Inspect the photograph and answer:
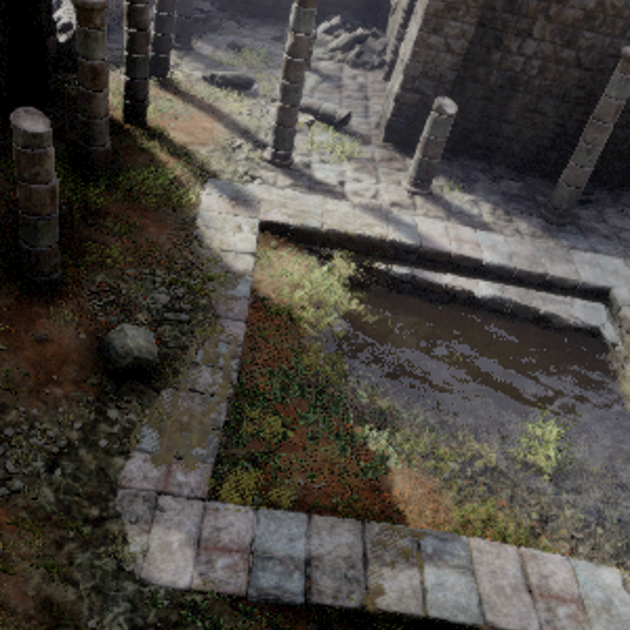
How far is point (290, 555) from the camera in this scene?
787 cm

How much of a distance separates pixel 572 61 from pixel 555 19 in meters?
1.17

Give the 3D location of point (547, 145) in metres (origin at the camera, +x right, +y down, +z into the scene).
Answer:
(6.16, -4.45, 19.29)

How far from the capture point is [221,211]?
1390 cm

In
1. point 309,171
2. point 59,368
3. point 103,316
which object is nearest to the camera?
point 59,368

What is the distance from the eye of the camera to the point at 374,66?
23665mm

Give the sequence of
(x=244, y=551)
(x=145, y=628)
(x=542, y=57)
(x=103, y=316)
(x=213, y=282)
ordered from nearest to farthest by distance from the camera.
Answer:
(x=145, y=628) → (x=244, y=551) → (x=103, y=316) → (x=213, y=282) → (x=542, y=57)

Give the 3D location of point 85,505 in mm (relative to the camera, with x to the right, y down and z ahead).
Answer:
(-2810, 2325, 7776)

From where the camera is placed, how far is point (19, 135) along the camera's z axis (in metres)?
8.70

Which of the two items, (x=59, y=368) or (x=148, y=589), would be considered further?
(x=59, y=368)

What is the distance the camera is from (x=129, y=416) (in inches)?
352

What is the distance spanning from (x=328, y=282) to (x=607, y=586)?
6.66 meters

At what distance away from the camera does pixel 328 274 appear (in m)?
12.4

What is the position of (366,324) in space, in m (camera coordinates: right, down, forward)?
(0.91, 0.24, 12.84)

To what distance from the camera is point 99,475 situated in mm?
8161

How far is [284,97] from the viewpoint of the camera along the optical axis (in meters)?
15.5

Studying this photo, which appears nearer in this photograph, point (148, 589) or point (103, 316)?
point (148, 589)

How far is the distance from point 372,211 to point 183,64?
956 cm

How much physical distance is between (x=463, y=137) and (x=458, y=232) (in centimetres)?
518

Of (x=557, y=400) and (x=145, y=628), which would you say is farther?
(x=557, y=400)

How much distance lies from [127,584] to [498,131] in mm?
15865

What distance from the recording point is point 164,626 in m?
6.90

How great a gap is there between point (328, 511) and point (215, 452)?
1723mm
